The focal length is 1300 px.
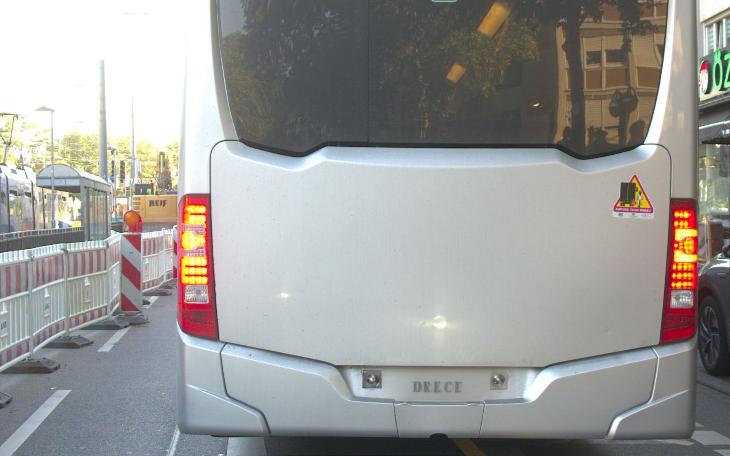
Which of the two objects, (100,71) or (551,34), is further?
(100,71)

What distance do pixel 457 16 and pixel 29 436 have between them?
4.35 meters

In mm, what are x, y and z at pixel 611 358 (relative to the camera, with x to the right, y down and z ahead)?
(1152, 624, 6040)

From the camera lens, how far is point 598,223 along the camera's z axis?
19.9 feet

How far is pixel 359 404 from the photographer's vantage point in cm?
605

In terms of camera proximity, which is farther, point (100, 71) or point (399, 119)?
point (100, 71)

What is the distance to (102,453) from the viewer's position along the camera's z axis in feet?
25.9

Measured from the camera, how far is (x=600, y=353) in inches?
237

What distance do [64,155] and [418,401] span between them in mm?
34568

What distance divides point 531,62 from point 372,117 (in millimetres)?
784

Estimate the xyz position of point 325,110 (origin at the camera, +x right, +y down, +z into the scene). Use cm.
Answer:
(-17, -52, 604)

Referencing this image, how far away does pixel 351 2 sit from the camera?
19.9 ft

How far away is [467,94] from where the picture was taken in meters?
6.04

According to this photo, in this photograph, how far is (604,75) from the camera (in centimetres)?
609

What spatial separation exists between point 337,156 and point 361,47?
539 mm

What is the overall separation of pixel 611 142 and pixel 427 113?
2.87 feet

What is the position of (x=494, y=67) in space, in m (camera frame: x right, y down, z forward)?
(0.61, -0.72, 6.02)

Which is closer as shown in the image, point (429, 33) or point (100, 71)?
point (429, 33)

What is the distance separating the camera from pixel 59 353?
13.7m

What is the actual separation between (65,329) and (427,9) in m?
8.51

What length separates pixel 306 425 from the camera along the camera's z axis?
6076 mm
